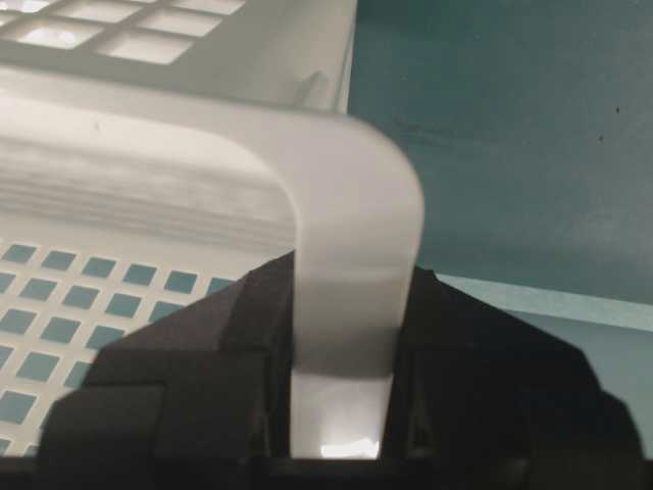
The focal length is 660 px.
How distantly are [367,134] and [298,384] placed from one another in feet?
0.17

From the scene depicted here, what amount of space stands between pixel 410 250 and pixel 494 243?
0.15 metres

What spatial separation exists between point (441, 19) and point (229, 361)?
0.15 meters

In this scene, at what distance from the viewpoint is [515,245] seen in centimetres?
24.6

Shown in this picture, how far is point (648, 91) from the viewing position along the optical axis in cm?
20.7

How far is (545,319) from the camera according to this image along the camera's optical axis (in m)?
0.26

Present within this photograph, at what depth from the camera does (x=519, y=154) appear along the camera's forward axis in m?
0.23

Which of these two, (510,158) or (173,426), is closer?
(173,426)

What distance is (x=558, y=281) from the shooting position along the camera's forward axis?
0.826ft

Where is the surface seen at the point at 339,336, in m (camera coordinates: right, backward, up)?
(0.003, -0.118, -0.015)

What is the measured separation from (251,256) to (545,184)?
4.41 inches

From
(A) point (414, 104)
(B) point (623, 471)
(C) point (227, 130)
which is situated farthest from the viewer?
(A) point (414, 104)

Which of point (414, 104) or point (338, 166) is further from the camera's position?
point (414, 104)

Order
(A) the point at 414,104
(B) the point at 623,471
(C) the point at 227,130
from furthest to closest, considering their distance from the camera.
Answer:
(A) the point at 414,104, (C) the point at 227,130, (B) the point at 623,471

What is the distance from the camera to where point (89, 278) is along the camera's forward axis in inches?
9.94

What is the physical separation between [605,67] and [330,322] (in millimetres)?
142

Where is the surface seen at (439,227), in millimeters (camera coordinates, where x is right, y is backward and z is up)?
(43, -246, 10)

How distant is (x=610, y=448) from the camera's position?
78mm

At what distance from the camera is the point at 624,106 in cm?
21.1

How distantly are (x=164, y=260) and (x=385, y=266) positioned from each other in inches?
6.42

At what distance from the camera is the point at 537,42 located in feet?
0.67

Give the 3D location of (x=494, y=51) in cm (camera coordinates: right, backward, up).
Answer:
(5.4, -20.7, 6.3)

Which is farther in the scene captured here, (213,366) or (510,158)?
(510,158)
